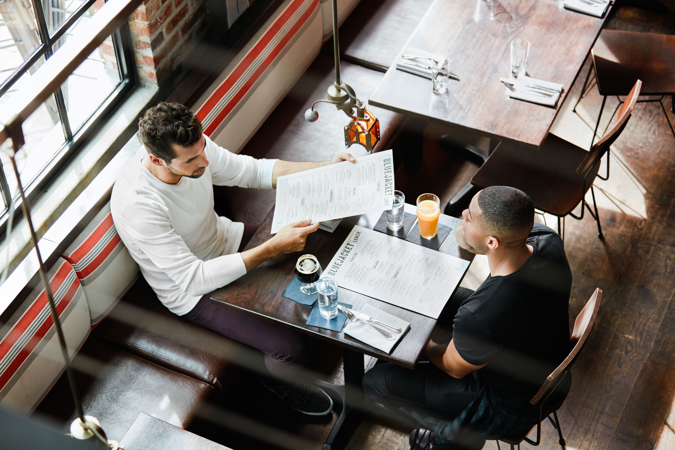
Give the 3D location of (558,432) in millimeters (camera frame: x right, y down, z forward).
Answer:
(906, 850, 2596)

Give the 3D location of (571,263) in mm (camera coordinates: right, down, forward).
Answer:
(1189, 195, 3221)

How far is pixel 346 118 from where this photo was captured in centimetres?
326

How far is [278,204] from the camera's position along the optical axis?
2.41 metres

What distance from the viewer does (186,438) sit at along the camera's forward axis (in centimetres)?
184

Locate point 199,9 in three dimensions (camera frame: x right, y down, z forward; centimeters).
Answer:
(-68, -106, 312)

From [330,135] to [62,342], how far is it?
8.02ft

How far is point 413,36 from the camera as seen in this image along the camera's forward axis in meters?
3.22

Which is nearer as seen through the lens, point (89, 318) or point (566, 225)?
point (89, 318)

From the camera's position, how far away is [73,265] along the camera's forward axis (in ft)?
7.68

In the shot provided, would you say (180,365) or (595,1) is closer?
(180,365)

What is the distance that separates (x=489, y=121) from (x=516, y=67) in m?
0.36

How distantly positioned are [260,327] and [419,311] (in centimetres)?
70

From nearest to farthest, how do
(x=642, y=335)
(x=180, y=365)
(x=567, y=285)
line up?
1. (x=567, y=285)
2. (x=180, y=365)
3. (x=642, y=335)

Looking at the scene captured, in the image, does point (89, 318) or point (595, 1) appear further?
point (595, 1)

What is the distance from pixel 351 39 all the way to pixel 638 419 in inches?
96.6

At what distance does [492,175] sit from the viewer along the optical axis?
306 centimetres

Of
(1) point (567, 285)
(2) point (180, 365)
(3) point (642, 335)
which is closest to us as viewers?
(1) point (567, 285)

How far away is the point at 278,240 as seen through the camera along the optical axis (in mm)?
2244

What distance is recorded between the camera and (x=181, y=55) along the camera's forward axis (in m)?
3.08

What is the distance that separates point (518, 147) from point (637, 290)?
903 millimetres

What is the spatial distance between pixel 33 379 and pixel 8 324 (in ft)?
0.78

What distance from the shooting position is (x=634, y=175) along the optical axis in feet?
11.7
